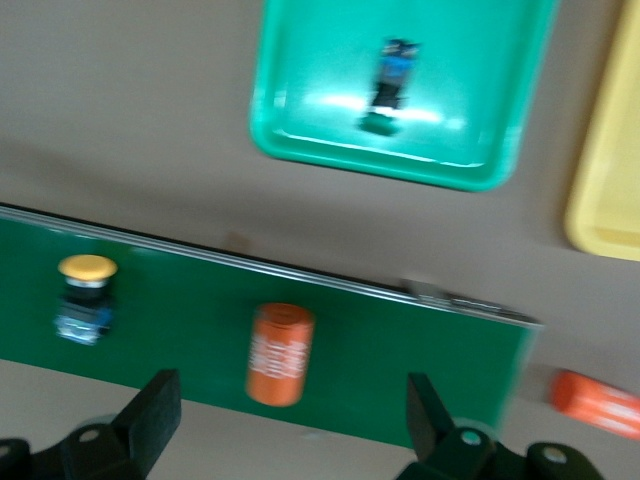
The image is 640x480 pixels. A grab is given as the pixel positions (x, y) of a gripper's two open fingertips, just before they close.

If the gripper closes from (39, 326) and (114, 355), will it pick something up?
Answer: No

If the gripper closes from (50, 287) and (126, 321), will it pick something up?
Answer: Yes

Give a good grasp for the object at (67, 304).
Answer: [[58, 292], [120, 312]]

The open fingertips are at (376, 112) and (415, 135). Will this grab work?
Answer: No

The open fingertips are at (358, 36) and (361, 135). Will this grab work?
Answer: No

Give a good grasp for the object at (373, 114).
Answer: [[363, 82], [413, 93]]

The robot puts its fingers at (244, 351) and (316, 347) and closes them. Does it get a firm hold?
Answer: Yes

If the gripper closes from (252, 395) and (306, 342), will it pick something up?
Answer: No

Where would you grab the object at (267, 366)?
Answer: [[245, 343], [315, 355]]

